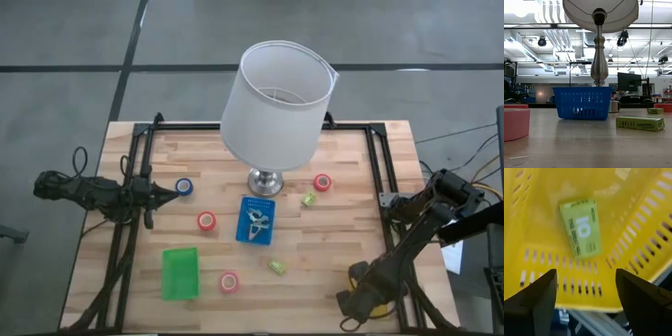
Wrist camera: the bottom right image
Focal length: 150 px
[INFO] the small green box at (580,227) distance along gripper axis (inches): 1.5
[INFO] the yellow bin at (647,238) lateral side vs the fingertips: right
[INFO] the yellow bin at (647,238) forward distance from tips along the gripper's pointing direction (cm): 2.5
